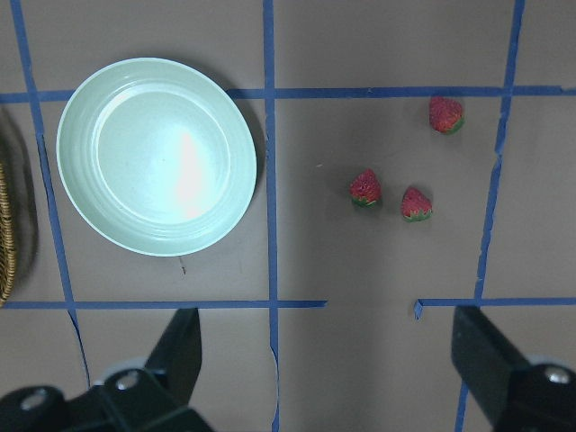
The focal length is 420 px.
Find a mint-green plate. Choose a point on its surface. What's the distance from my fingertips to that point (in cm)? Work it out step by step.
Where the fingertips would meet: pixel (325, 316), depth: about 15.9 cm
Mint-green plate: pixel (155, 146), depth: about 43.1 cm
Ahead = object depth - fingertip depth = 43.1 - 15.9 = 27.2 cm
Right of the fingertips: about -15.5 cm
Down from the fingertips: about -10.8 cm
Total distance = sqrt(ahead^2 + right^2 + down^2) = sqrt(27.2^2 + (-15.5)^2 + (-10.8)^2) = 33.1 cm
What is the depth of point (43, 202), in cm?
45.2
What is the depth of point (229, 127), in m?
0.419
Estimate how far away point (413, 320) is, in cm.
49.7
